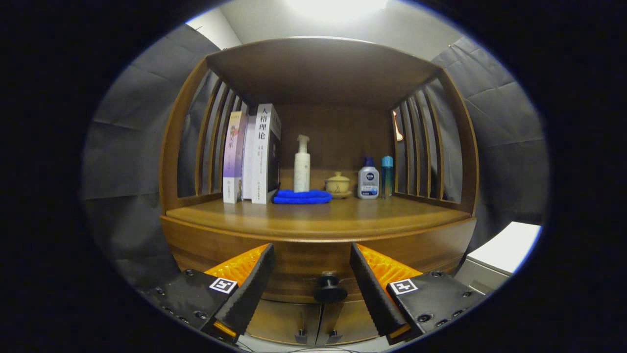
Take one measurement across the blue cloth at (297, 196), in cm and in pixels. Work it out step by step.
Real size ≈ 12.9 cm
Edge pixels: (275, 196), (331, 197)
Size in pixels = √((331 - 275)² + (197 - 196)²) = 56 px
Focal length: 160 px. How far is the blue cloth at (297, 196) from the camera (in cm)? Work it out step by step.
Depth = focal length · real size / size in pixels = 160 · 12.9 / 56 = 36.9 cm
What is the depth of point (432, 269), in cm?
17.2
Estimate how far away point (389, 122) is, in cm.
52.0
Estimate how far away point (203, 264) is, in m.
0.161
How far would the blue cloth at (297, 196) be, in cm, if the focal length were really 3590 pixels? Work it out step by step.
Depth = focal length · real size / size in pixels = 3590 · 12.9 / 56 = 827.0 cm
